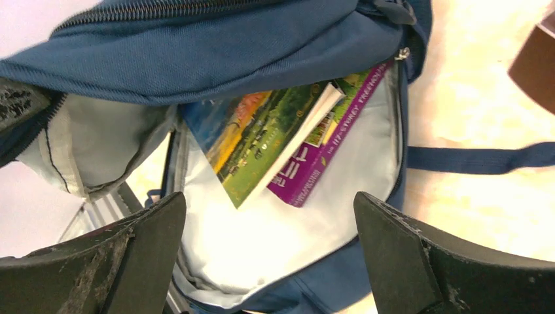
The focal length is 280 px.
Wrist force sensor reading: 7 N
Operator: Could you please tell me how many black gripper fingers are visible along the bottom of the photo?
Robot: There are two black gripper fingers visible.
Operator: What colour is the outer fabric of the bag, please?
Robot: The outer fabric of the bag is navy blue.
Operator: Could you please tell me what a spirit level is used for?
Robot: A spirit level is used to check whether a surface is perfectly horizontal or vertical.
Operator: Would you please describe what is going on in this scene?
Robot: An open bag with a pale lining lies on a light surface, with books tucked inside it. A gripper is reaching in from the bottom of the view, and a strap stretches out to the right.
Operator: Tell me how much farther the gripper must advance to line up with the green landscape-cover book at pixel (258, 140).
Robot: around 11.3 centimeters
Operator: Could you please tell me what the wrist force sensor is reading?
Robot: It reads 7 N.
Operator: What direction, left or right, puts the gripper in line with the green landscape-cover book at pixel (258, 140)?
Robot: left
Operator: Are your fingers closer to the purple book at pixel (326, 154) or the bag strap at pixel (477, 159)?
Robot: the purple book
